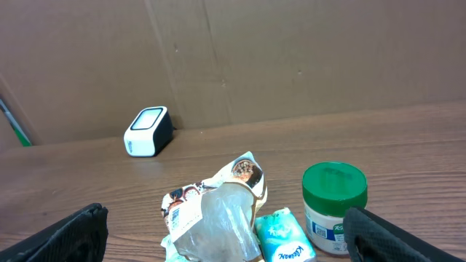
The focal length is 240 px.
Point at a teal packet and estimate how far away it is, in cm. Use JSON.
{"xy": [285, 244], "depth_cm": 25.6}
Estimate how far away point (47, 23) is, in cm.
65.9
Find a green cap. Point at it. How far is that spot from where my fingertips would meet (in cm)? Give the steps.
Where the fingertips would meet: pixel (230, 216), depth ≈ 9.5 cm
Green cap: pixel (333, 180), depth ≈ 25.2 cm
Ahead = object depth − fingertip depth = 25.2 − 9.5 = 15.7 cm
Right of the fingertips ≈ 11.0 cm
Down from the fingertips ≈ 2.0 cm
Straight-line distance = √(ahead² + right² + down²) = √(15.7² + 11.0² + 2.0²) = 19.3 cm
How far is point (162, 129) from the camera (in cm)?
60.0
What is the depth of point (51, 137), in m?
0.882
